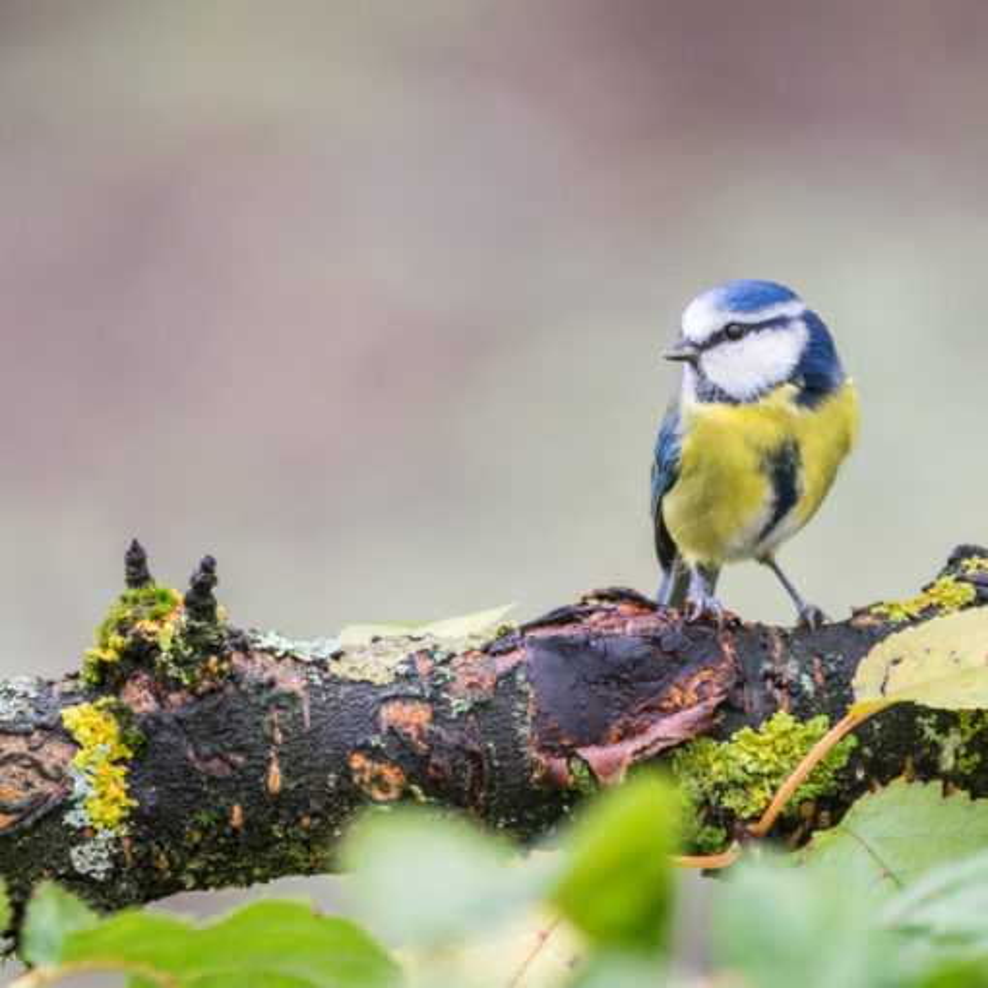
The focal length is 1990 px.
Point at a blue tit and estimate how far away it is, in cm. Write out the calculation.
Position in the image: (744, 440)
Opposite edges: (710, 615), (779, 285)
Apparent size = sqrt((779 - 710)^2 + (615 - 285)^2) = 337 px
True size ≈ 7.0 cm
Distance = focal length * true size / apparent size = 1990 * 7.0 / 337 = 41.3 cm
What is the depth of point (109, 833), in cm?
25.8
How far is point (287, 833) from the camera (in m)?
0.263
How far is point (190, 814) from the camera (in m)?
0.260
